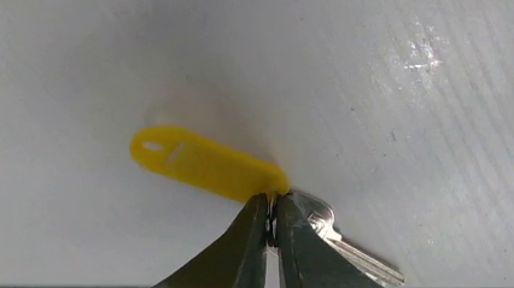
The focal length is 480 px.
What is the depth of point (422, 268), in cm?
15.9
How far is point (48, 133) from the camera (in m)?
0.14
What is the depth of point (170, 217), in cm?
15.7
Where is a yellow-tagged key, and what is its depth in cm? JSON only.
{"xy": [170, 151], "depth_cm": 14.0}
